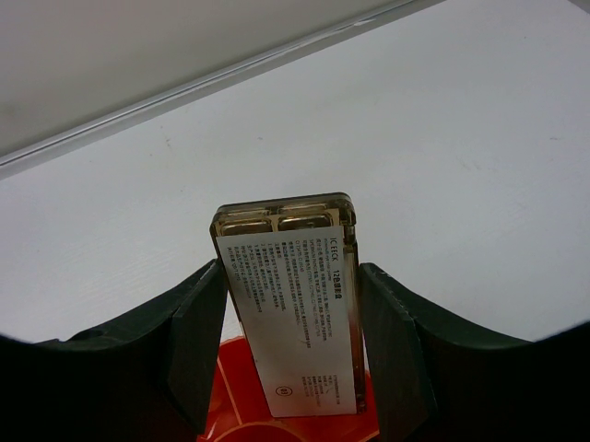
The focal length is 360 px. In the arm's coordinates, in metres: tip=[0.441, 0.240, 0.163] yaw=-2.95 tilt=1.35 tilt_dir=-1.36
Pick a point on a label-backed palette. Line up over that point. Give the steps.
Label-backed palette: at (287, 231)
Where the gripper would land: (291, 270)
Error right in the image ≈ 0.001 m
Error up in the image ≈ 0.005 m
Image right, in the arm's axes = (cos(yaw), sin(yaw)) = (cos(-2.95), sin(-2.95)) = (-0.982, -0.190)
Image up, in the arm's axes = (-sin(yaw), cos(yaw)) = (0.190, -0.982)
Move = error right · image right + error up · image up = 0.001 · (-0.982, -0.190) + 0.005 · (0.190, -0.982) = (0.000, -0.005) m
Goal = tip + move = (0.441, 0.240) + (0.000, -0.005) = (0.441, 0.235) m
Distance to move = √(0.000² + (-0.005)²) = 0.005 m
Already lined up (within 0.02 m)? 0.005 < 0.02, so yes
